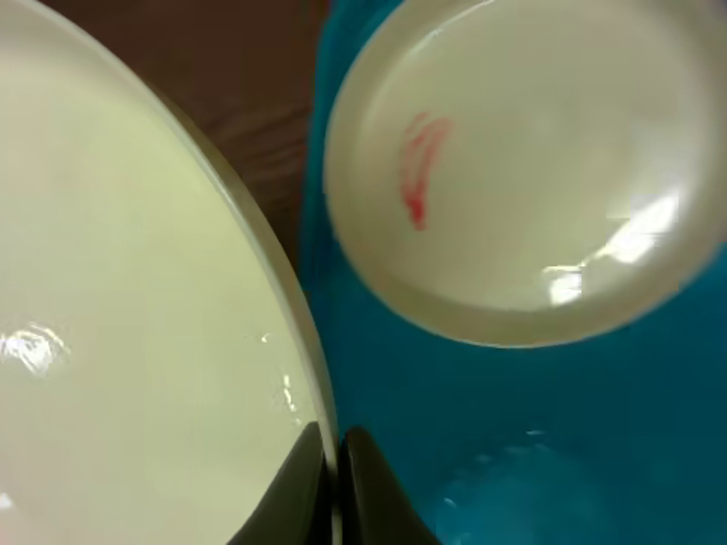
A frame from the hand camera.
What distance is the point at column 611, row 442 from the camera at in mm? ~223 mm
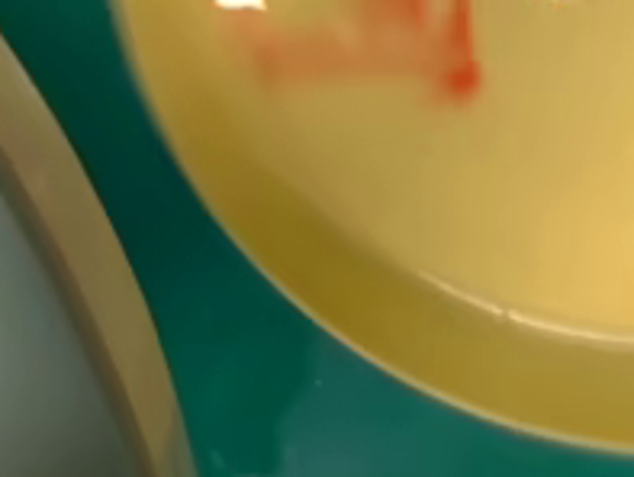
What distance is the point at column 365, row 85 from the camera at in mm? ~190 mm
